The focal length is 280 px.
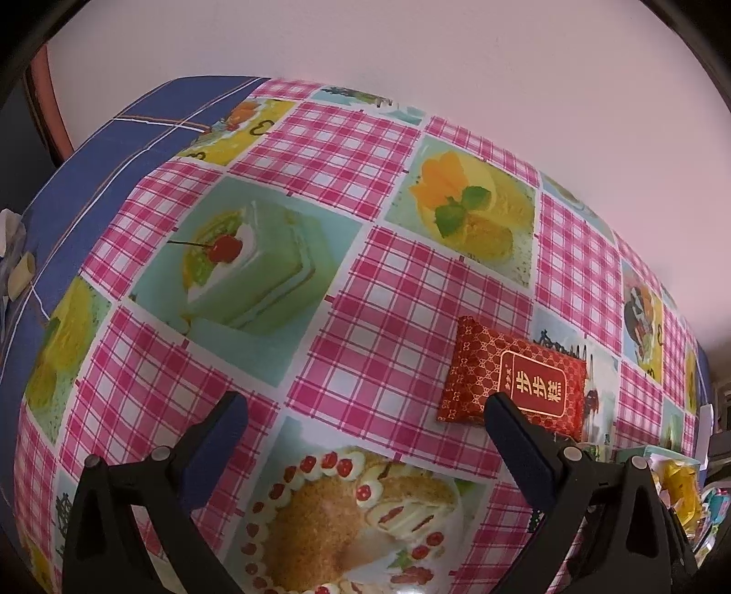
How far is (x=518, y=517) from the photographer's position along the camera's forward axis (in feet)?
0.38

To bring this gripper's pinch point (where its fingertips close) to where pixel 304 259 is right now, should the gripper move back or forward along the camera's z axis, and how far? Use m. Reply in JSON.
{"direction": "forward", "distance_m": 0.027}

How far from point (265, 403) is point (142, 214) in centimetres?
16.9

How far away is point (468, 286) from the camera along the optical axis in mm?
168

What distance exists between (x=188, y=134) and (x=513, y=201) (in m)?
0.31

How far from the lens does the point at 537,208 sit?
205 millimetres

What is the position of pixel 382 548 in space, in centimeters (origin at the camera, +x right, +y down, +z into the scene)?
(0.9, 11.7, 10.4)

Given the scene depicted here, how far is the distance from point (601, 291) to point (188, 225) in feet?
1.12

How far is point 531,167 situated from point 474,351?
224 millimetres

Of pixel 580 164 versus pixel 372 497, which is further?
pixel 580 164

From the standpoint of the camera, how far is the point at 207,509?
97 millimetres

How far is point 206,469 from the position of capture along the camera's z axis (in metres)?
0.07

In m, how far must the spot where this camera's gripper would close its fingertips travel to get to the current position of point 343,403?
0.01

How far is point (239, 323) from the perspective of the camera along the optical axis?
138 mm

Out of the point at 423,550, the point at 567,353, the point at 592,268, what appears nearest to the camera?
the point at 423,550

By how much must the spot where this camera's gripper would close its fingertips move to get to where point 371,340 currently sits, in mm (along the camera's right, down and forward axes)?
(4, -21, 15)

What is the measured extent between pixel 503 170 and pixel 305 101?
0.21m

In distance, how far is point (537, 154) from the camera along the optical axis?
8.67 inches

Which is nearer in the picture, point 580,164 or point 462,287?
point 462,287

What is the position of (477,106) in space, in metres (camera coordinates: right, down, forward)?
(0.114, -0.209, 0.209)

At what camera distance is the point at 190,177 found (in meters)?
0.17

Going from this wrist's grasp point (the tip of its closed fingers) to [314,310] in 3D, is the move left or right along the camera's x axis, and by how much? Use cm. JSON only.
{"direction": "left", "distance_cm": 2.6}

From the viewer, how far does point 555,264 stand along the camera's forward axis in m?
0.19

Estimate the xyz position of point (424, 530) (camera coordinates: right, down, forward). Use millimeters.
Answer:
(31, 111, 110)

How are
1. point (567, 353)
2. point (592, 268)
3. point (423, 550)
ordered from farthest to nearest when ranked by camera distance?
point (592, 268)
point (567, 353)
point (423, 550)

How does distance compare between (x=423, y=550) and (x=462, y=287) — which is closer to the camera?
(x=423, y=550)
